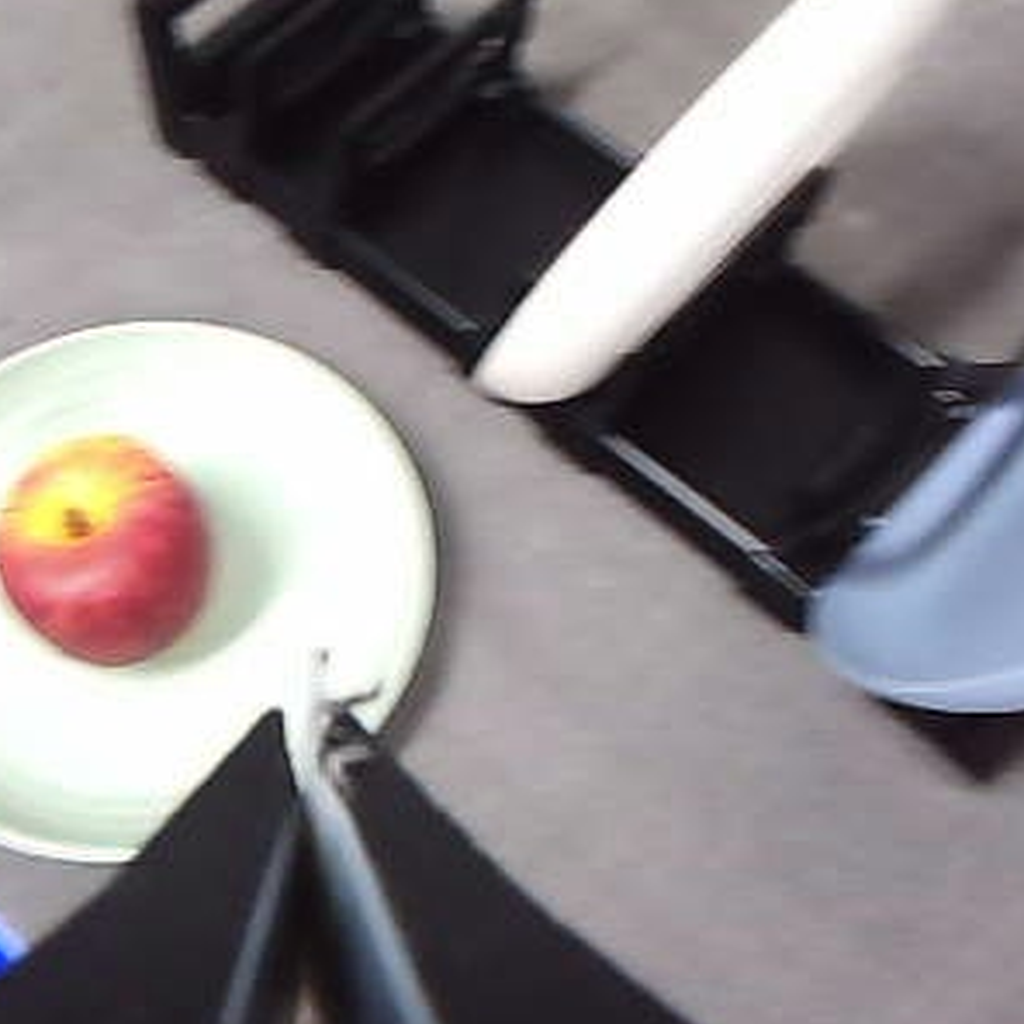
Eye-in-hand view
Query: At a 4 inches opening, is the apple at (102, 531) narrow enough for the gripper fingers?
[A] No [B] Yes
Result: B
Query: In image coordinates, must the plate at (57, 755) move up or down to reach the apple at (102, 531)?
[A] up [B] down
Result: A
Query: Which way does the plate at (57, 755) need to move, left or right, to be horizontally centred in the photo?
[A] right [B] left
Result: A
